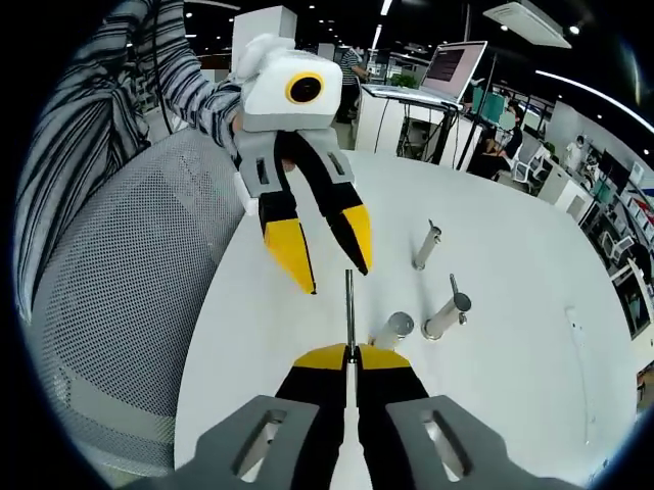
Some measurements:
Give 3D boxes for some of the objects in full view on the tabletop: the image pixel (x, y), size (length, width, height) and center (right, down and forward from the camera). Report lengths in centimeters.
1. silver metal cylinder: [455, 311], [5.3, 3.3, 6.5], [12.2, 7.1, 17.2] cm

